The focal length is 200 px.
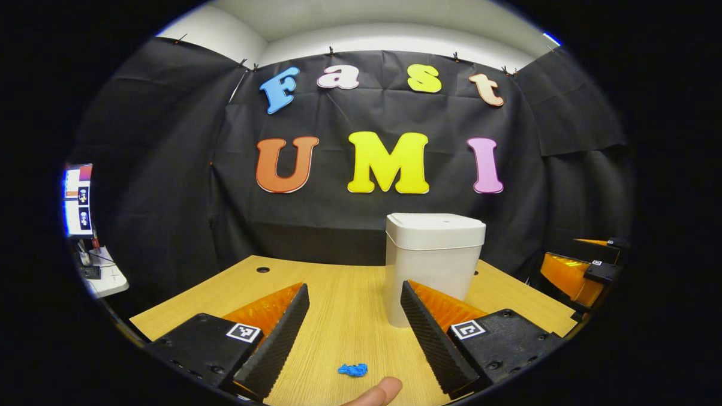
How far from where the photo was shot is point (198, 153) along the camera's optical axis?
1.951 feet

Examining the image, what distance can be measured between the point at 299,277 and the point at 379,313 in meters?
0.32

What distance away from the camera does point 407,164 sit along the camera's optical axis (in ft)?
2.55

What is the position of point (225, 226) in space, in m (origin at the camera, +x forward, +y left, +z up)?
(0.718, 0.626, -0.119)

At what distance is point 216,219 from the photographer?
2.290 ft

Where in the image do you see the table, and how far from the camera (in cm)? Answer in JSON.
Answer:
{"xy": [341, 322], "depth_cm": 35.8}

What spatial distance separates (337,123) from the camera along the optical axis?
2.529 ft

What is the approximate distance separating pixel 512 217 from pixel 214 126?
59.39 inches

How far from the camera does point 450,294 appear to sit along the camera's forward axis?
1.051ft

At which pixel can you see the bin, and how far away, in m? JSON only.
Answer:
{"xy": [434, 267], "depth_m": 0.311}

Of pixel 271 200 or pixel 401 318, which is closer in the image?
pixel 401 318

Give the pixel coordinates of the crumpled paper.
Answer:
[352, 370]

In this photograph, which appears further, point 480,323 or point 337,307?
point 337,307

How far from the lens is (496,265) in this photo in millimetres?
731

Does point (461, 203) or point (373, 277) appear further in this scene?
point (461, 203)

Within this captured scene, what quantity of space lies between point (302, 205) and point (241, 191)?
29.7 centimetres

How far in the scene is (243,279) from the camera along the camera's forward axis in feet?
1.64

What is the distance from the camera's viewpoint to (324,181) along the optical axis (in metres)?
0.77

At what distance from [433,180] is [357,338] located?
717 mm

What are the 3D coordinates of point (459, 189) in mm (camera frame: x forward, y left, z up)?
(775, -440, 69)
